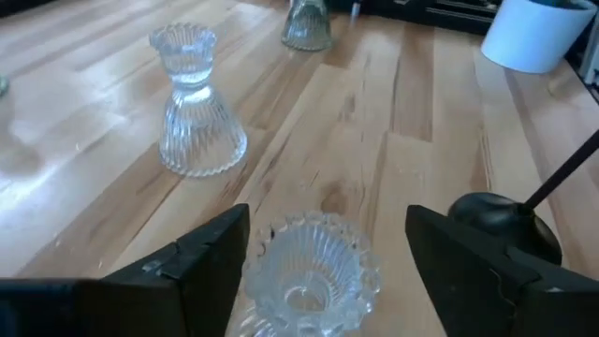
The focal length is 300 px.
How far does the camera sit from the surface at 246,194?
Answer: 22.1 cm.
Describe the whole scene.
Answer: A black two-fingered gripper reaches over a wooden surface with a striped plank pattern, with a ribbed clear glass piece between its fingers. More ribbed glassware stands further back, and a white rounded container sits near the top right. On the right is a dark, rounded object with a thin black rod extending from it.
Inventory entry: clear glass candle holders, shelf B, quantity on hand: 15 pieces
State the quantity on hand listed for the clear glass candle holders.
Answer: The listed quantity on hand is 15 pieces.
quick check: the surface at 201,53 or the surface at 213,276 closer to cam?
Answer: The surface at 213,276.
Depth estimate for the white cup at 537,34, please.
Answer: 36.7 cm.
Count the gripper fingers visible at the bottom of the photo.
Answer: There are two gripper fingers.
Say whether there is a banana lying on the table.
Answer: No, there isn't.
